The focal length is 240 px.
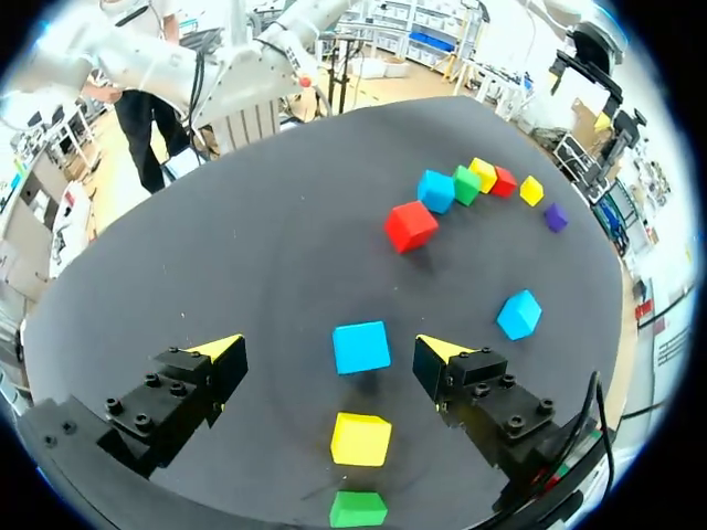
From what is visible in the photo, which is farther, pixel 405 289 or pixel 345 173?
pixel 345 173

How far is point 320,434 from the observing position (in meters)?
0.127

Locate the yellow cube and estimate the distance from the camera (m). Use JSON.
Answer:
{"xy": [360, 438], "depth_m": 0.104}

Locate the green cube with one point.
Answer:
(358, 510)

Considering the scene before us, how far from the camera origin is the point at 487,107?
441mm

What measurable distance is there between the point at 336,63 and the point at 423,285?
63.66 inches

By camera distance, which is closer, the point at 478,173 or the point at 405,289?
the point at 405,289

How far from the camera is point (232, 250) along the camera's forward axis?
18.8 cm

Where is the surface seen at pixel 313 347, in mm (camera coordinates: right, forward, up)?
(-18, 157, -64)

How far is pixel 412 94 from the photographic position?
80.34 inches

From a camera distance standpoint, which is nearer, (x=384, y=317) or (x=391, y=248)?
(x=384, y=317)

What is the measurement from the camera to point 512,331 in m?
0.163

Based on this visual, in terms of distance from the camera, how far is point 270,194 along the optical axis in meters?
0.220

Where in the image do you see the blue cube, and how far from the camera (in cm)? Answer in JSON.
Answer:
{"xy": [362, 347], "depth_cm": 13.2}

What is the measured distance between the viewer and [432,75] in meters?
2.643

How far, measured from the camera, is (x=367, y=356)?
130mm

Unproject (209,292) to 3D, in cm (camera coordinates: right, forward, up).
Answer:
(-10.6, 16.8, -2.8)

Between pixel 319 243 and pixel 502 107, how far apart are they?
274.7cm

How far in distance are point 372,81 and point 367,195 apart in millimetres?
2787

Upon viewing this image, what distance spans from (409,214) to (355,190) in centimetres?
7.1
